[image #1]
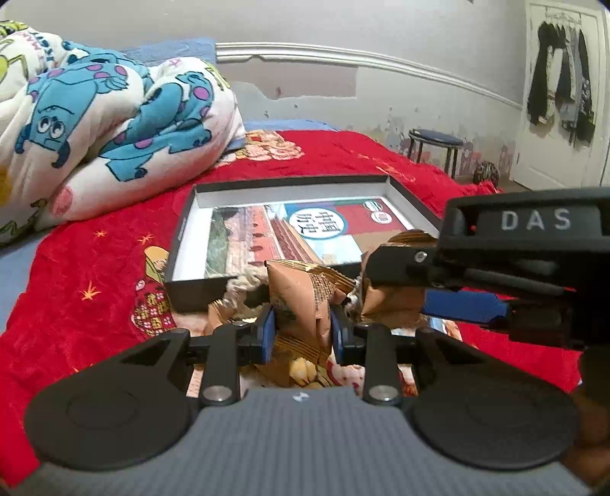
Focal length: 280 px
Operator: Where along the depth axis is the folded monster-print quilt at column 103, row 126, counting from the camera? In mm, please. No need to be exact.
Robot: 384mm
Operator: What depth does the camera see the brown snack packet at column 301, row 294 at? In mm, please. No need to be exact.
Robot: 141mm
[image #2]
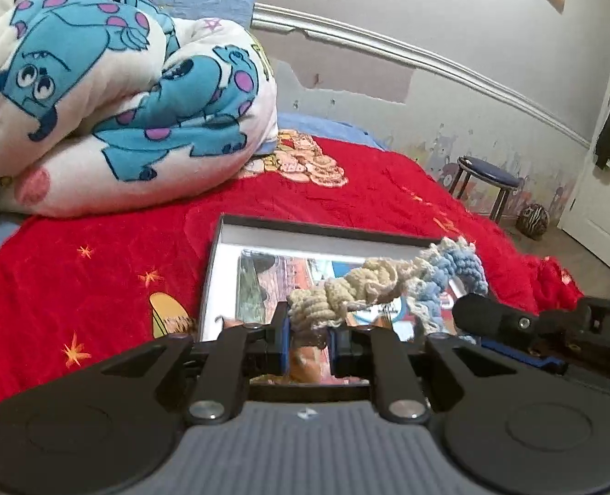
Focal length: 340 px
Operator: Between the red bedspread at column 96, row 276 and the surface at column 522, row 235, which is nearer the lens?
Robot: the red bedspread at column 96, row 276
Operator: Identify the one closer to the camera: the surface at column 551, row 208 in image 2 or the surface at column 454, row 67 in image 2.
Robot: the surface at column 454, row 67 in image 2
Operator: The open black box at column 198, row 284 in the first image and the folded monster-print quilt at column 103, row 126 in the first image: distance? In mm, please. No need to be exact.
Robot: 385mm
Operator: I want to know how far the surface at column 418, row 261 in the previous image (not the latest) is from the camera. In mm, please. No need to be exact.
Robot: 114mm
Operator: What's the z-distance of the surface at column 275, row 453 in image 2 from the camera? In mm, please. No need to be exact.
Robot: 50mm
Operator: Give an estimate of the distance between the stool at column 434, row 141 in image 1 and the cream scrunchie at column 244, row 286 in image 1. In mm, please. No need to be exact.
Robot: 1332mm
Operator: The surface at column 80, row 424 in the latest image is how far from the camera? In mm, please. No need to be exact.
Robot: 49mm
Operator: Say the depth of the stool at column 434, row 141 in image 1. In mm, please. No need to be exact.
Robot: 1218mm
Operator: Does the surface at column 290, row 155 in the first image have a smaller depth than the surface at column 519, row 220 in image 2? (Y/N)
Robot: Y
